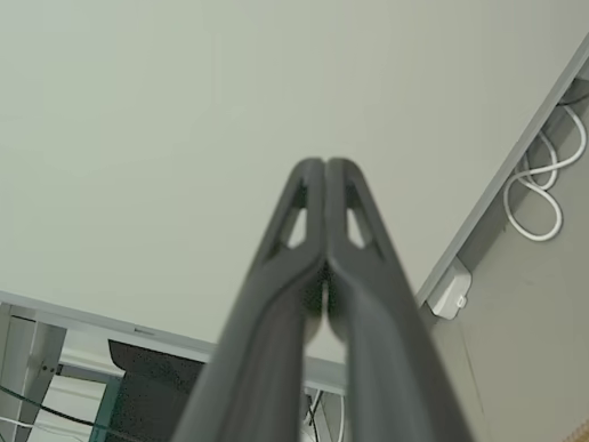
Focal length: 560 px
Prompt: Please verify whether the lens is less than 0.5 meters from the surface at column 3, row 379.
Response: no

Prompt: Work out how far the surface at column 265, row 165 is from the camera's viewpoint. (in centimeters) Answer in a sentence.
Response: The distance from the camera to the surface at column 265, row 165 is 81.0 centimeters.

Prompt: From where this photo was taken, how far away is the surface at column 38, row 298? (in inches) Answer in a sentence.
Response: Along the camera's viewing axis, the surface at column 38, row 298 is 38.2 inches out.

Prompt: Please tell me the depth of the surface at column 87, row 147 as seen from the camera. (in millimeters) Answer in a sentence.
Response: The surface at column 87, row 147 appears at a camera distance of 792 millimeters.

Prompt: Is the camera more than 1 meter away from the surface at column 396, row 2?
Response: no

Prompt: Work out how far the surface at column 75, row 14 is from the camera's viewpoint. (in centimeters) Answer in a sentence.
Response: From where the picture was taken, the surface at column 75, row 14 is about 67.4 centimeters away.

